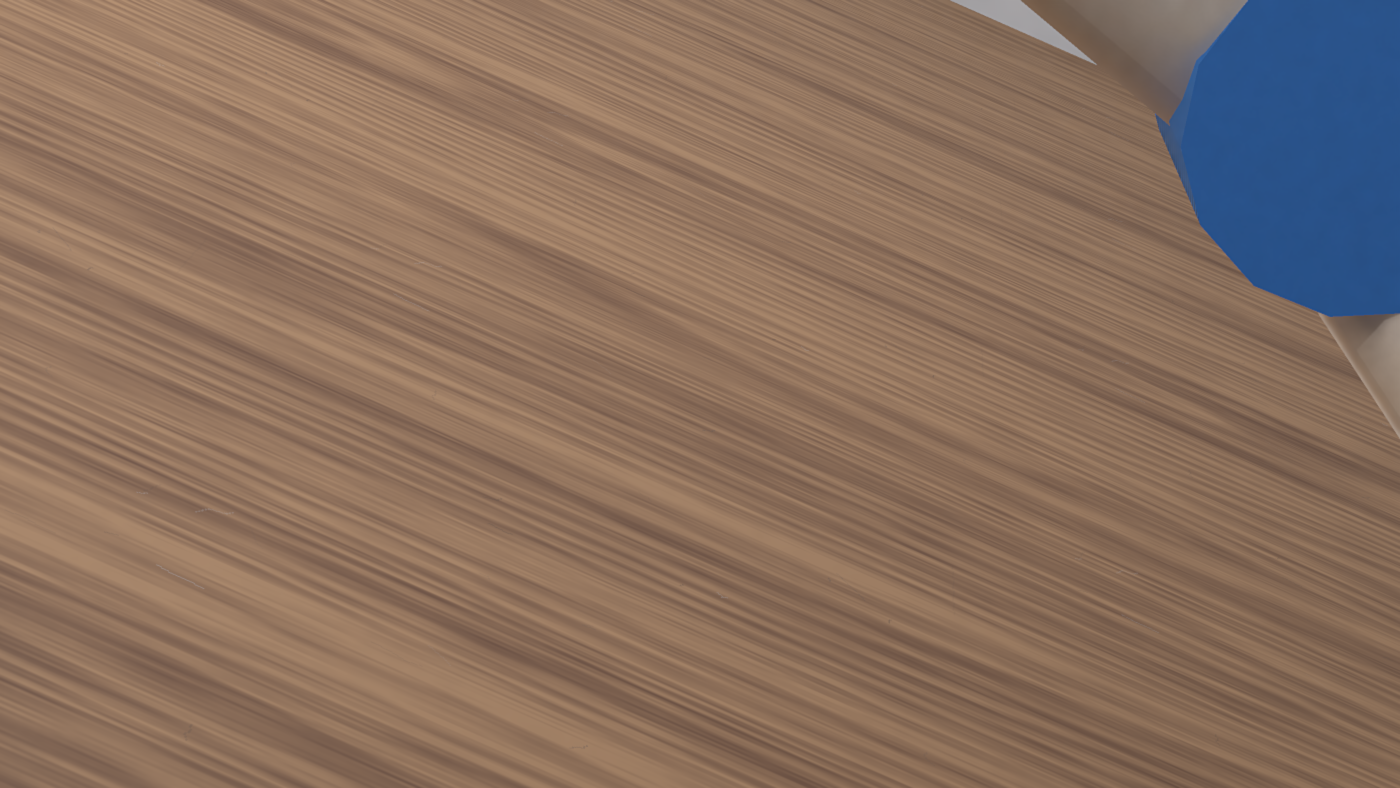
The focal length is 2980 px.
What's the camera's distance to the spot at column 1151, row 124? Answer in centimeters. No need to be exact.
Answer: Roughly 226 cm.
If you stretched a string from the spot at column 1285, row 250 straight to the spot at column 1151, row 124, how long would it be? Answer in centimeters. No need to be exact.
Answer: Roughly 178 cm.
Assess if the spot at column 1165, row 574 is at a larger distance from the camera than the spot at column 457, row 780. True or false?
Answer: True.
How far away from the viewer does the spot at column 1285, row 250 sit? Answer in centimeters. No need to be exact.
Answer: Roughly 51 cm.
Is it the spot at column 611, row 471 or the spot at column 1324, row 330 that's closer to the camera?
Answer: The spot at column 611, row 471.
